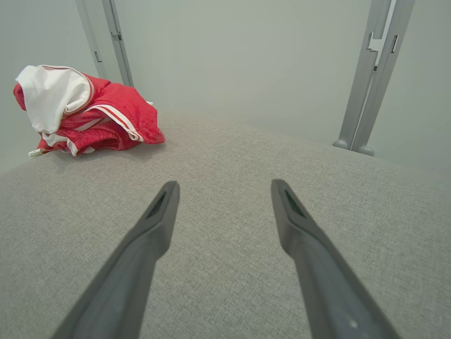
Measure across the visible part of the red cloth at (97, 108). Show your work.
Physical span ≈ 12.4 cm
Endpoints: (93, 76), (102, 148)
Span in pixels = sqrt((102 - 93)^2 + (148 - 76)^2) = 73 px
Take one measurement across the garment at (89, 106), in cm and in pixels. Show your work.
Physical span ≈ 12.4 cm
Endpoints: (88, 152), (90, 75)
Span in pixels = sqrt((90 - 88)^2 + (152 - 75)^2) = 77 px
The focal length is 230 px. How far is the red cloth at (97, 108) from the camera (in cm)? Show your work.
Depth = focal length * physical span / span in pixels = 230 * 12.4 / 73 = 39.1 cm
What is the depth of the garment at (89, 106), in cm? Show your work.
Depth = focal length * physical span / span in pixels = 230 * 12.4 / 77 = 37.0 cm
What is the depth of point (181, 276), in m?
0.196
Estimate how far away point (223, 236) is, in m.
0.224
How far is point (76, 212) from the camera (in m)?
0.273
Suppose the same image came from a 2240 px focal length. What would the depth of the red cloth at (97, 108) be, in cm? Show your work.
Depth = focal length * physical span / span in pixels = 2240 * 12.4 / 73 = 380.5 cm
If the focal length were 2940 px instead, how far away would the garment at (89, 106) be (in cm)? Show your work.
Depth = focal length * physical span / span in pixels = 2940 * 12.4 / 77 = 473.5 cm
